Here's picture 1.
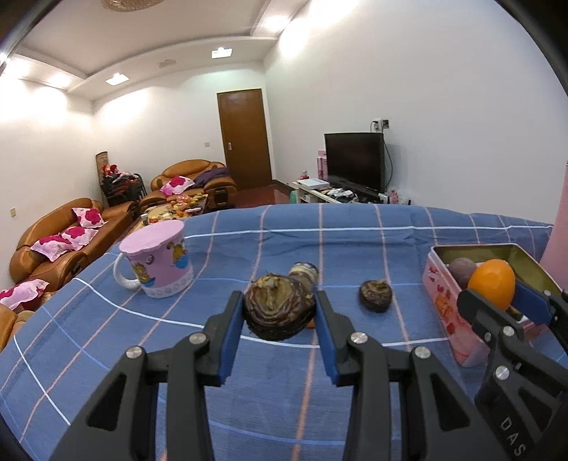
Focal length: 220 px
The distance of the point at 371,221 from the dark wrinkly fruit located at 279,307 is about 25 cm.
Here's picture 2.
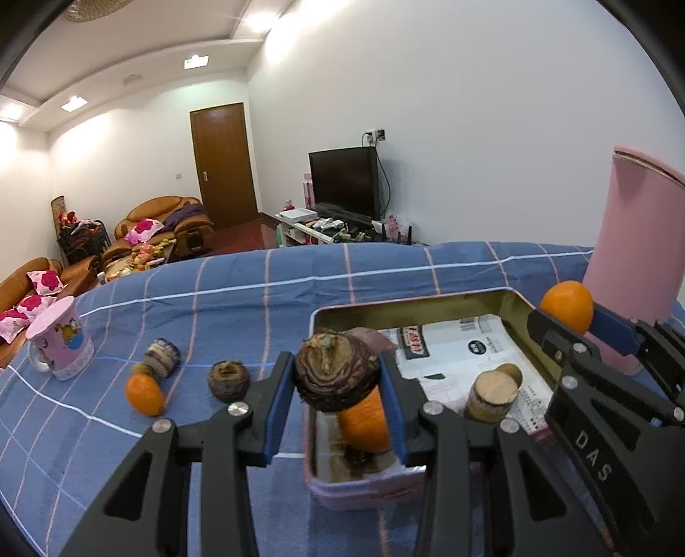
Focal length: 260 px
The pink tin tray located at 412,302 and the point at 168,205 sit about 390 cm from each other.
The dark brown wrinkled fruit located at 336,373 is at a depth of 10 cm.
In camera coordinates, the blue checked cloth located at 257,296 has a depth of 27 cm.
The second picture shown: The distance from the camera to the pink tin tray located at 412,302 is 22 cm.
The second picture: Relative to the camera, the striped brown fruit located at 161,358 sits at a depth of 21 cm.
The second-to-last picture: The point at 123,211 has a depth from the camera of 260 cm.
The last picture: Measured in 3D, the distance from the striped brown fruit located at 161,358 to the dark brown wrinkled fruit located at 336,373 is 20 cm.
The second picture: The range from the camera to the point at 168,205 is 301 cm.
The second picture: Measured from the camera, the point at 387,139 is 136 cm away.
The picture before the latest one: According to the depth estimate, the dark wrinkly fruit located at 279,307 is 10 cm from the camera.
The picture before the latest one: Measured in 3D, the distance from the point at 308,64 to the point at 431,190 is 215 cm.
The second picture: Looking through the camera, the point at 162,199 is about 301 cm away.
